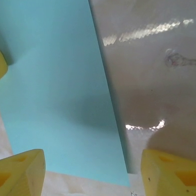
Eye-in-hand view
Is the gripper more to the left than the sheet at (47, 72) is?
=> nope
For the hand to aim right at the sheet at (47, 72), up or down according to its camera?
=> up
